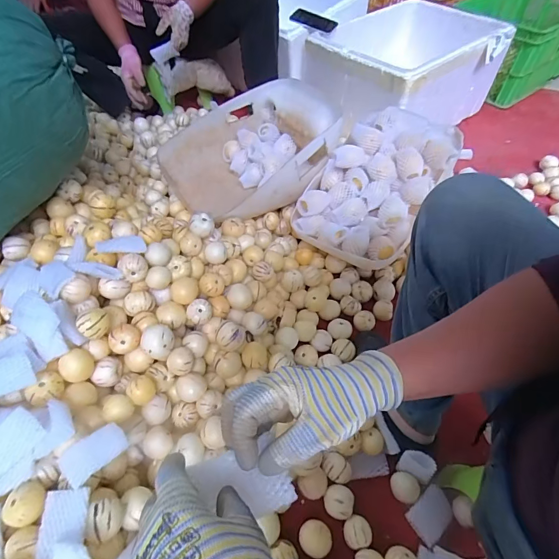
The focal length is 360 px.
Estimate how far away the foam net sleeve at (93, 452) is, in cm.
51.0
